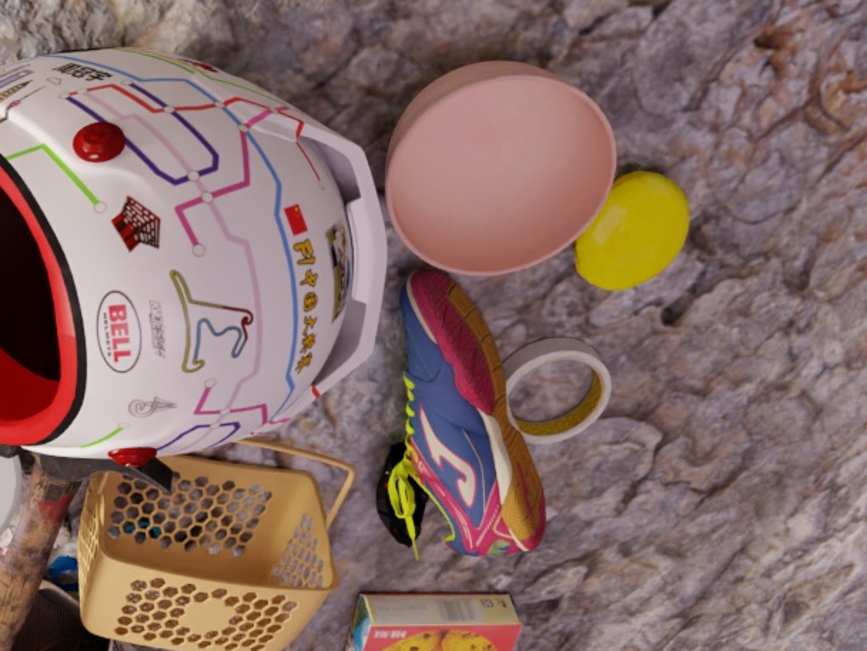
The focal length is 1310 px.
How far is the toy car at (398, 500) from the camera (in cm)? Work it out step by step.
Opposite edges: (396, 441), (418, 558)
Actual size ≈ 9.5 cm
Size in pixels = √((418 − 396)² + (558 − 441)²) = 119 px
Distance = focal length × actual size ÷ size in pixels = 1310 × 9.5 ÷ 119 = 104.6 cm
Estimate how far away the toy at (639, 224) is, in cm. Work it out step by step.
Opposite edges: (669, 178), (597, 288)
Actual size ≈ 9.4 cm
Size in pixels = √((669 − 597)² + (288 − 178)²) = 131 px
Distance = focal length × actual size ÷ size in pixels = 1310 × 9.4 ÷ 131 = 94.0 cm
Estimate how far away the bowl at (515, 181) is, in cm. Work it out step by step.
Opposite edges: (386, 165), (617, 165)
Actual size ≈ 15.3 cm
Size in pixels = 617 − 386 = 231 px
Distance = focal length × actual size ÷ size in pixels = 1310 × 15.3 ÷ 231 = 86.8 cm
